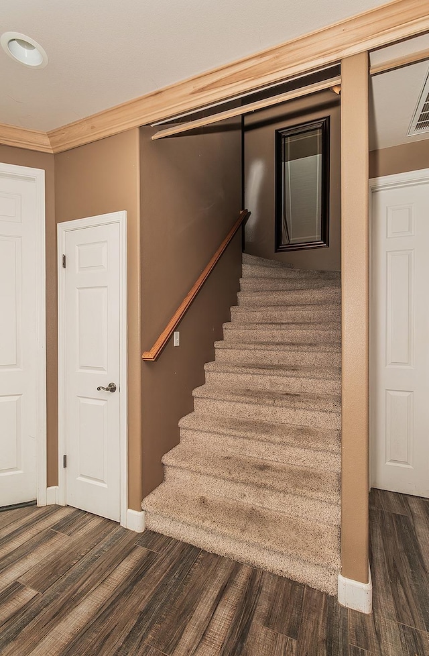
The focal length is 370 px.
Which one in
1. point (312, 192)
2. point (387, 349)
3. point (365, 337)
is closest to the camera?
point (365, 337)

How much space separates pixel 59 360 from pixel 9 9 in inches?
77.0

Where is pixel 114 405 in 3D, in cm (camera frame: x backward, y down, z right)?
(-245, 51, -67)

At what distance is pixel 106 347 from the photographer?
2480 mm

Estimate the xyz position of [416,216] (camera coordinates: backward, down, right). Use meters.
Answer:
(-2.78, -0.84, 1.53)

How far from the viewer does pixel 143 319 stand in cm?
239

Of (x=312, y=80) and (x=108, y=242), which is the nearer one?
(x=312, y=80)

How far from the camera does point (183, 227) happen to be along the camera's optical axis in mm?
2824

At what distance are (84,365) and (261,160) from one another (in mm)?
3936

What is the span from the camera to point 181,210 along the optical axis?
110 inches

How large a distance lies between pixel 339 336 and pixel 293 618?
2016mm

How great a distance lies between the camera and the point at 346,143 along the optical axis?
1721 mm

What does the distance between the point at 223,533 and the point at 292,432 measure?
77 cm

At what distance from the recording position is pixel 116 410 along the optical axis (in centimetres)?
244

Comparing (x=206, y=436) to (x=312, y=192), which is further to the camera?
(x=312, y=192)

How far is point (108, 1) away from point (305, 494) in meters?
2.57

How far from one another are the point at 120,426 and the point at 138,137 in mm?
1847

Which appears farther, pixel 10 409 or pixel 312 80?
pixel 10 409

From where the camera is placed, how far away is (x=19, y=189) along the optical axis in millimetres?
2646

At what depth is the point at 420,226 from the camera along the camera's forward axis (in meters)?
2.77

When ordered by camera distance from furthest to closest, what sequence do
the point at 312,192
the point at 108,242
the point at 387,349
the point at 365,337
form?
the point at 312,192 > the point at 387,349 > the point at 108,242 > the point at 365,337

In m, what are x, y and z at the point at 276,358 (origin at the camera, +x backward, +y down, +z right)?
(-3.10, 0.26, 0.52)

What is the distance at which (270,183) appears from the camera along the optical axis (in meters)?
5.09
